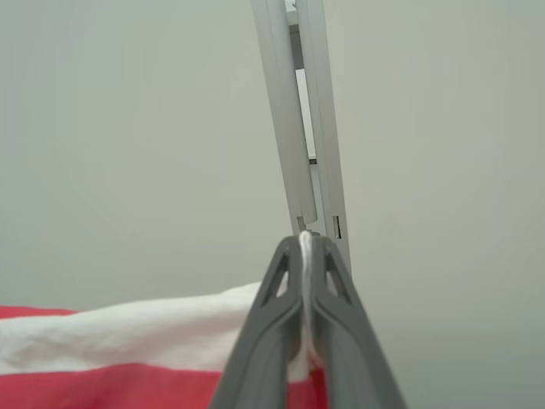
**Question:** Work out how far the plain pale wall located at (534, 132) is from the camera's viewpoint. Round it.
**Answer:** Approximately 41 cm.

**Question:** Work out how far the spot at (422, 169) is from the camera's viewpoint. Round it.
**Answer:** Approximately 47 cm.

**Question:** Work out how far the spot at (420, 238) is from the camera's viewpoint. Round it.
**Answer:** Approximately 50 cm.

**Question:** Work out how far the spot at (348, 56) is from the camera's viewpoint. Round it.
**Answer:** Approximately 45 cm.

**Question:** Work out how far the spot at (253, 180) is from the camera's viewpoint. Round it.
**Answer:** Approximately 55 cm.

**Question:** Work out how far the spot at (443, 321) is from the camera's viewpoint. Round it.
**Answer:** Approximately 53 cm.

